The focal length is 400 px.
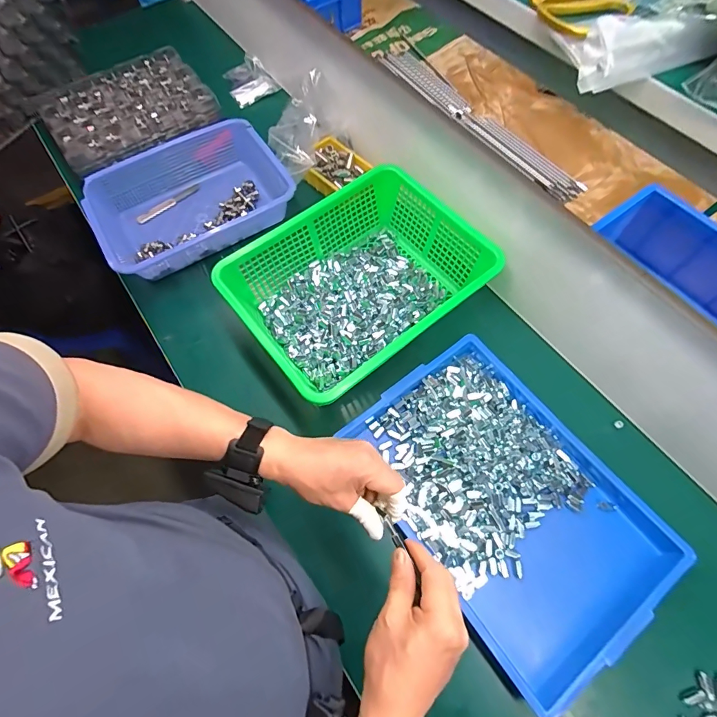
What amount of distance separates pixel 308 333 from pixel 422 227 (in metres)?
0.302

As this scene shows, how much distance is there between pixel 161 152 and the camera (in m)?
0.824

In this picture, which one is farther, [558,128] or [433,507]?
[558,128]

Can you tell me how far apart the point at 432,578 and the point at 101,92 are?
119.5 centimetres

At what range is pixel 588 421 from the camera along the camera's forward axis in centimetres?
64.9

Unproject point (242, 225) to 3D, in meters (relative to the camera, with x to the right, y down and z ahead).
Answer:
(-0.212, -0.244, 0.731)

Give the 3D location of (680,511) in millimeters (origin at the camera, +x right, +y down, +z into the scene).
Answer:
(472, 225, 587)

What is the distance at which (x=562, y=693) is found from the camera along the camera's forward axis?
1.549 ft

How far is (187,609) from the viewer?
10.36 inches

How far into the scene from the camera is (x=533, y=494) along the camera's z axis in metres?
0.584

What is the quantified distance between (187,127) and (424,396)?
2.669ft

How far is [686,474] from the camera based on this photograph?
1.941 feet

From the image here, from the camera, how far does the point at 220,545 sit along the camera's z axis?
360 mm

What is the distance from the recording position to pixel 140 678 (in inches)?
8.17

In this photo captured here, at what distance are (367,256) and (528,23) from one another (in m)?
0.454

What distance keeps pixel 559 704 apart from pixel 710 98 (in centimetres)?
61.2

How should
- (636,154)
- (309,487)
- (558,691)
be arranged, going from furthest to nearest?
(636,154) > (558,691) > (309,487)

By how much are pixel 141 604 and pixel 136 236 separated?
77.2 centimetres

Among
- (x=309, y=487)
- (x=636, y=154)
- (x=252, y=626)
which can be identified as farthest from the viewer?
(x=636, y=154)

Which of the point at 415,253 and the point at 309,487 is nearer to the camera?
the point at 309,487

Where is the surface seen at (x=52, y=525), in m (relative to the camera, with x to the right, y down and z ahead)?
(-0.163, 0.089, 0.213)

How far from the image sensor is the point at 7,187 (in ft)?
3.813

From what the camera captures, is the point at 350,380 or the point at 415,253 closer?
the point at 350,380
